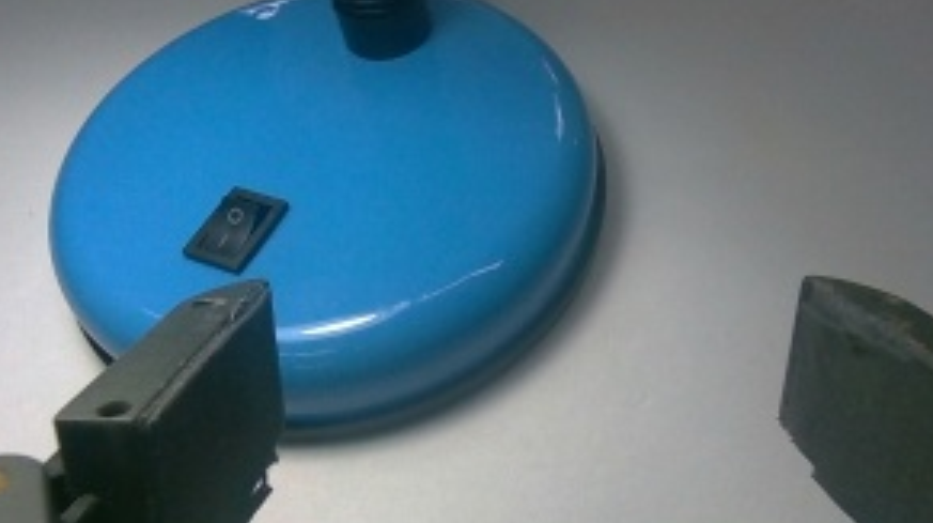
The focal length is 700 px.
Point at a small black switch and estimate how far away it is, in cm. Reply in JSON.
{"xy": [235, 229], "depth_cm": 15.4}
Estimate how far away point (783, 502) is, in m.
0.14
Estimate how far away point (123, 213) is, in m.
0.16
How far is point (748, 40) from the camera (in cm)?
21.7
